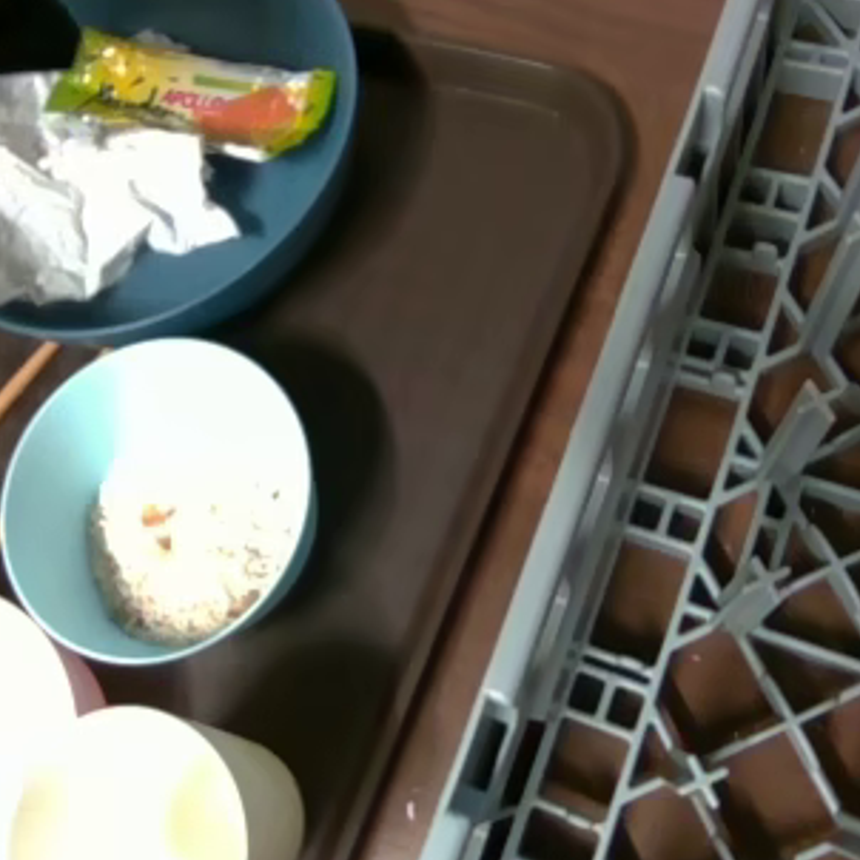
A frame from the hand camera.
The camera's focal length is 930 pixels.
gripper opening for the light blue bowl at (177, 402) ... 12 centimetres
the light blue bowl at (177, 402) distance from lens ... 36 centimetres
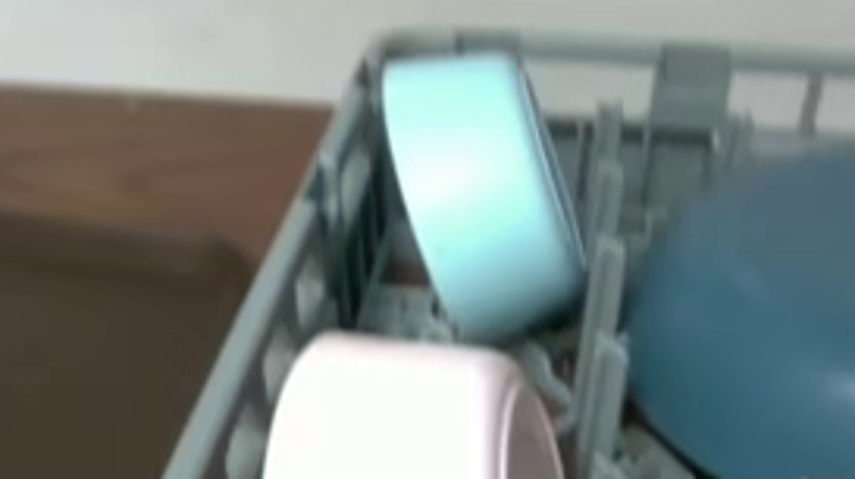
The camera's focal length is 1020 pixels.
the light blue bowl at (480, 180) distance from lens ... 35 centimetres
